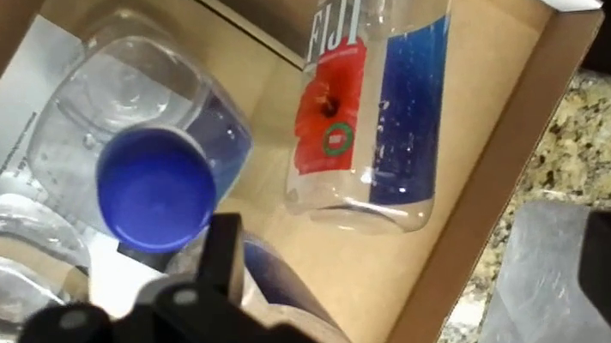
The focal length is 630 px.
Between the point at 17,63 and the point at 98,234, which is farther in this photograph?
the point at 98,234

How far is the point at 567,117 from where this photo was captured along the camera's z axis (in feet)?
1.46

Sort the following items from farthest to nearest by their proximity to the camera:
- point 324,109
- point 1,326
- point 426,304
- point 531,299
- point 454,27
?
1. point 531,299
2. point 426,304
3. point 454,27
4. point 324,109
5. point 1,326

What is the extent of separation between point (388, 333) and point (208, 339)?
0.36 metres

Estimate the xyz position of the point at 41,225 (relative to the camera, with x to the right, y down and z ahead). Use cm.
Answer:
(-13.0, 2.7, 30.9)

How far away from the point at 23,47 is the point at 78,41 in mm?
26

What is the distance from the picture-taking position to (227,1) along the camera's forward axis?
351mm

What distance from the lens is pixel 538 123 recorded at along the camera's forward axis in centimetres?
39.6

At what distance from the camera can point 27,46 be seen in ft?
1.00

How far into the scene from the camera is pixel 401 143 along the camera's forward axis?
291 mm

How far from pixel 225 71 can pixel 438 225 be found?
188 millimetres

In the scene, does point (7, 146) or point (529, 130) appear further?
point (529, 130)

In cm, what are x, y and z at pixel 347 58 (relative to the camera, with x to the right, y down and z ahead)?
(1.9, -5.3, 29.5)

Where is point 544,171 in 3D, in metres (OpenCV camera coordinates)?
(0.171, 0.000, 0.452)

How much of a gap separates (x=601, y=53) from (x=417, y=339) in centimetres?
122.0

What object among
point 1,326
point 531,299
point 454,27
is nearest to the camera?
point 1,326

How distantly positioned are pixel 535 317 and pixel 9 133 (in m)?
0.58

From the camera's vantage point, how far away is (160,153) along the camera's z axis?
0.16 meters

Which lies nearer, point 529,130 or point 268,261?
point 268,261

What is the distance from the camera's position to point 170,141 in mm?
164

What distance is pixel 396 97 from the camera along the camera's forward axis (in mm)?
294

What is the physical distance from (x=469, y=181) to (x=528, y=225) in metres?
0.26

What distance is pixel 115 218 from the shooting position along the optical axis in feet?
0.51
